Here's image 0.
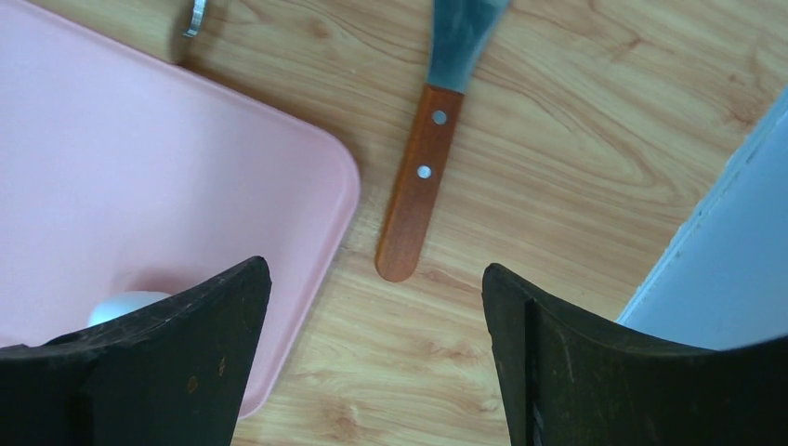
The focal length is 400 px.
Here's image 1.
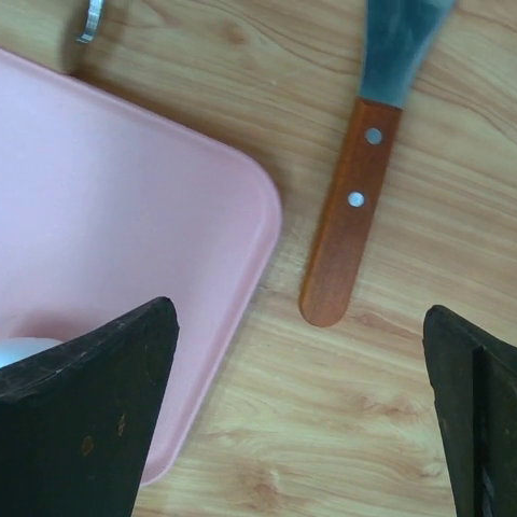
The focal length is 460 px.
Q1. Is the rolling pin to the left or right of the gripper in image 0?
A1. left

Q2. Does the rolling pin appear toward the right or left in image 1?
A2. left

